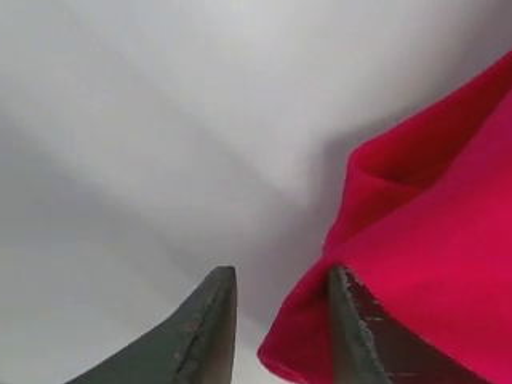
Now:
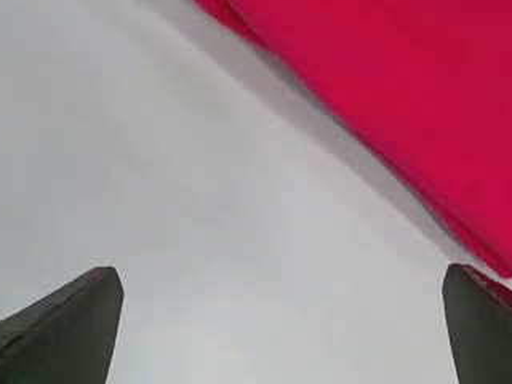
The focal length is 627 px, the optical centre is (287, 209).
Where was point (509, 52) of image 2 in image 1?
out of view
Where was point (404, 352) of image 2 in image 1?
out of view
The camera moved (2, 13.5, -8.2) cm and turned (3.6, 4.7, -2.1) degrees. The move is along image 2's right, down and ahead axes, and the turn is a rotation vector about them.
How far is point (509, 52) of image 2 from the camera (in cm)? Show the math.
In image 1: out of view, so can't triangulate
Estimated depth ≈ 26.3 cm
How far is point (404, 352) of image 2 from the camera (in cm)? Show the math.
In image 1: out of view, so can't triangulate
Estimated depth ≈ 29.9 cm
